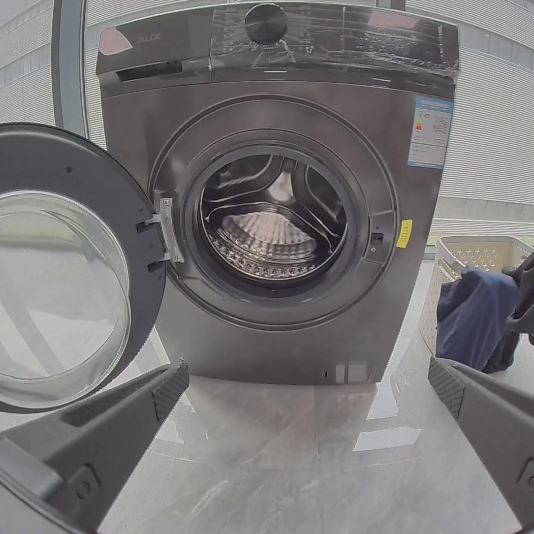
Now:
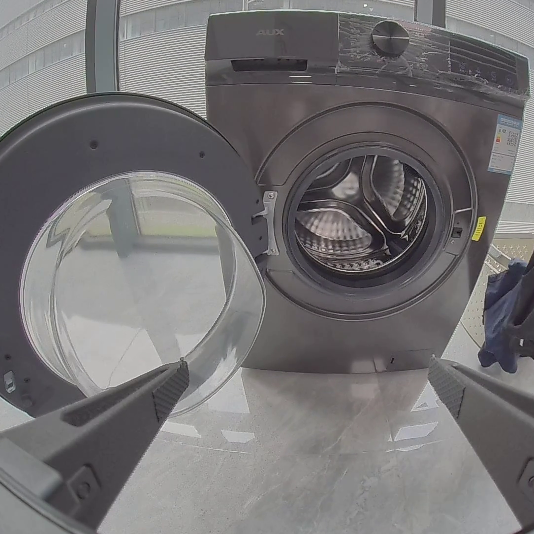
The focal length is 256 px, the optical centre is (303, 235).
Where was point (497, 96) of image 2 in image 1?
[412, 74]
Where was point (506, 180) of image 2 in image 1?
[437, 176]
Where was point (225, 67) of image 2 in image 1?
[114, 78]
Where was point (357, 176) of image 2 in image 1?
[290, 177]
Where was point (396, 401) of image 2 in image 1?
[330, 418]
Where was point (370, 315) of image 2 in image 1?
[290, 327]
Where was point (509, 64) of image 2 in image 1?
[430, 34]
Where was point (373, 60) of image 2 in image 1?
[248, 49]
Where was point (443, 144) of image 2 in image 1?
[345, 136]
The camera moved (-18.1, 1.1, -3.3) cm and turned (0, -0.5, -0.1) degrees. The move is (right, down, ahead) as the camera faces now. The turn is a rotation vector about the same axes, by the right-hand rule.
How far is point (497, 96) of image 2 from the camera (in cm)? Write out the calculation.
Same point in image 1: (412, 74)
Lens distortion: too large to triangulate
Depth by eye ≈ 35.0 cm
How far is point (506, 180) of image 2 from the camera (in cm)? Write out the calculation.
Same point in image 1: (437, 176)
Lens distortion: too large to triangulate
Depth by eye ≈ 42.3 cm
